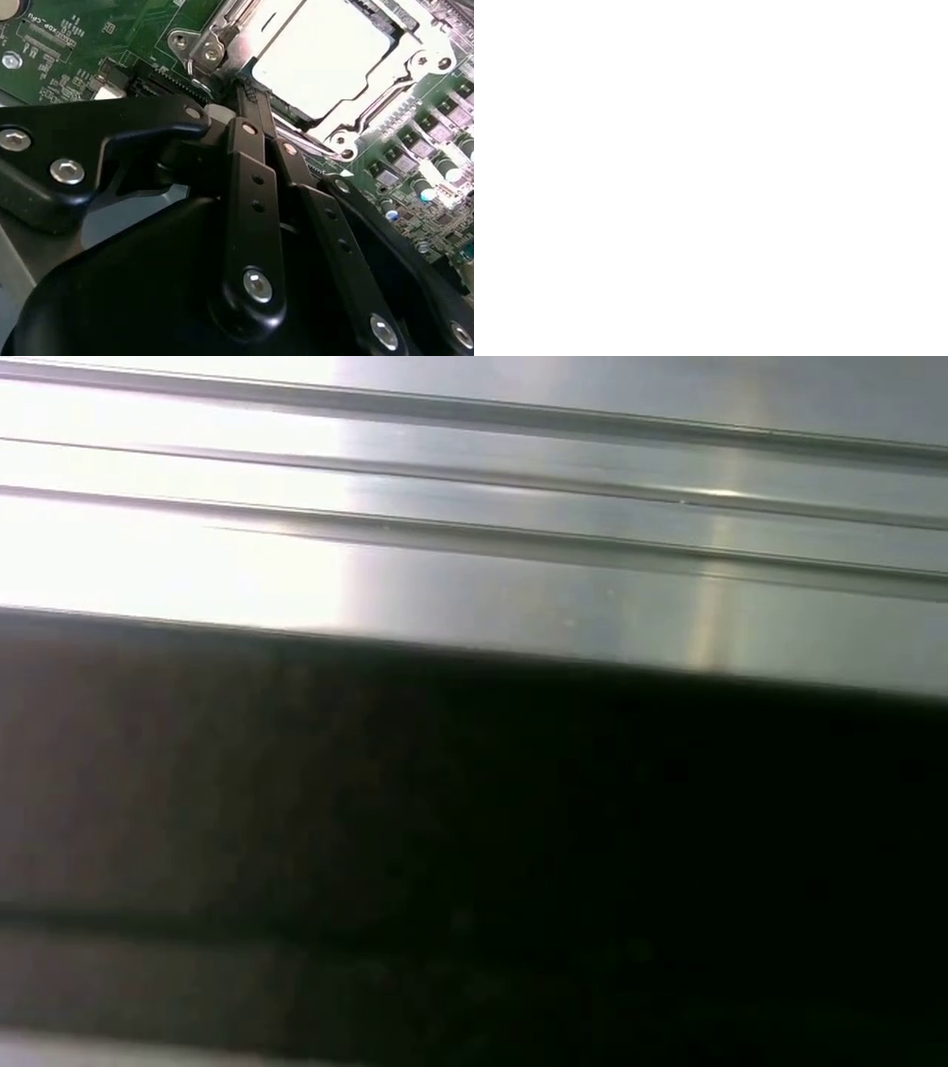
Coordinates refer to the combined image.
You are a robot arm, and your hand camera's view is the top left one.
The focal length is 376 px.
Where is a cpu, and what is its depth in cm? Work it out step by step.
Location: (324, 44)
Edges: (287, 102), (360, 12)
Apparent size = √((360 − 287)² + (102 − 12)²) = 116 px
Real size ≈ 4.4 cm
Distance = focal length × real size / apparent size = 376 × 4.4 / 116 = 14.3 cm
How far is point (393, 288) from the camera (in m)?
0.094
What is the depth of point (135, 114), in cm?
10.2
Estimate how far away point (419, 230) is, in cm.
20.8
